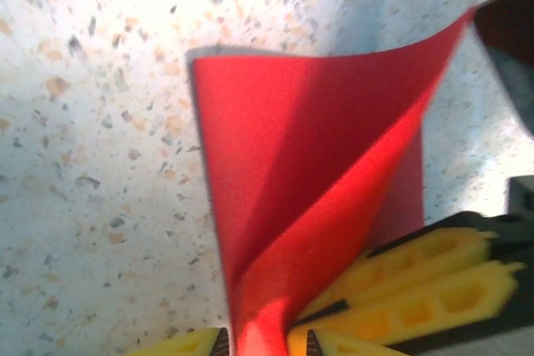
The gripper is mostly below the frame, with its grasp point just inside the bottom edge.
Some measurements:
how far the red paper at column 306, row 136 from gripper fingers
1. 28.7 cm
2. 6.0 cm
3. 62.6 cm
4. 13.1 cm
2
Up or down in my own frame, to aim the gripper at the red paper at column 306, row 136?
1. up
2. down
1
